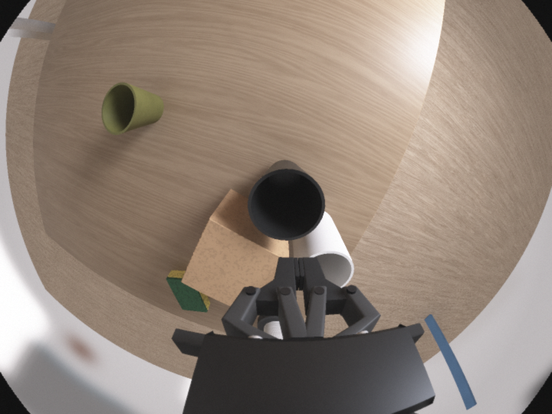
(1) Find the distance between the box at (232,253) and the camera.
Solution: about 210 mm
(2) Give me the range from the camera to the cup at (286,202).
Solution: about 254 mm
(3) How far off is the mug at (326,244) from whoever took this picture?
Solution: about 205 mm
